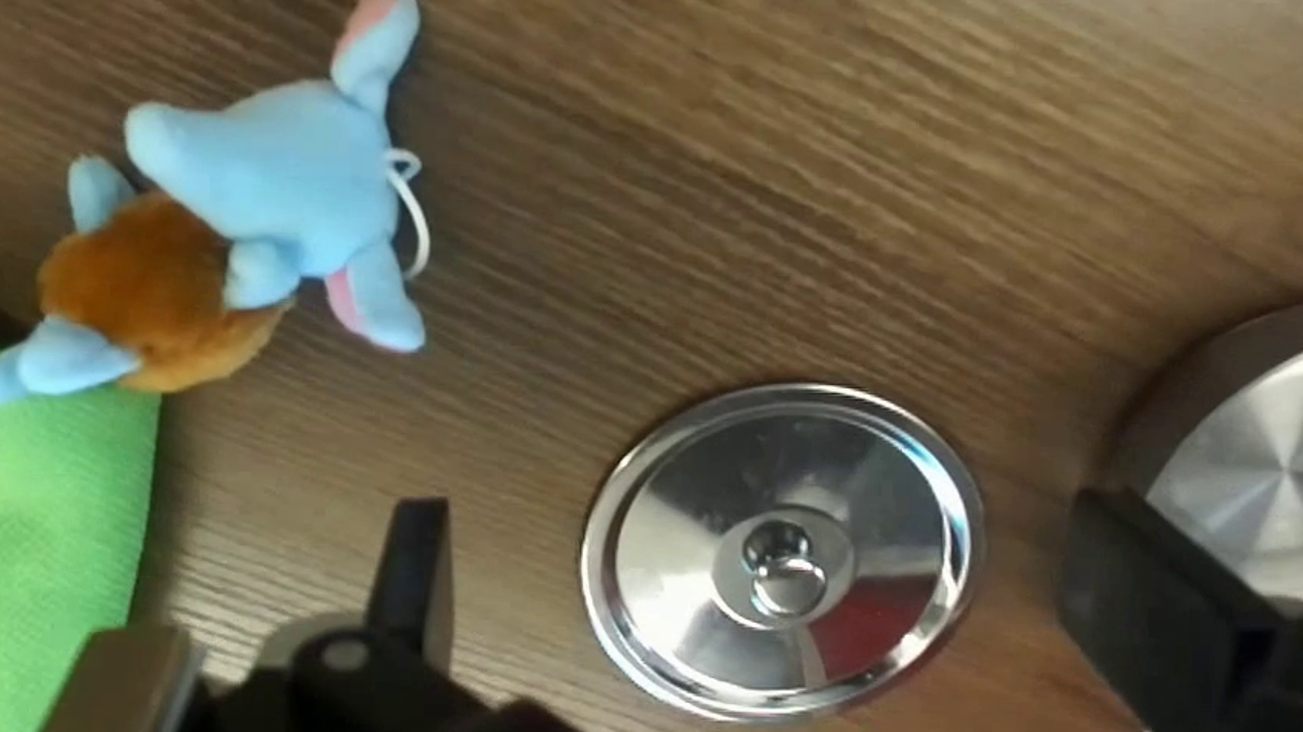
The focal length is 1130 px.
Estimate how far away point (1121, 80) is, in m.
0.238
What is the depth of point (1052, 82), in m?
0.238
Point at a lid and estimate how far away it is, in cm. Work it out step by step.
Location: (781, 550)
Endpoints: (583, 588), (981, 513)
Apparent size = √((981 - 583)² + (588 - 513)²) = 405 px
Actual size ≈ 10.0 cm
Distance from the camera = focal length · actual size / apparent size = 1130 · 10.0 / 405 = 27.9 cm
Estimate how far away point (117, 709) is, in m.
0.100
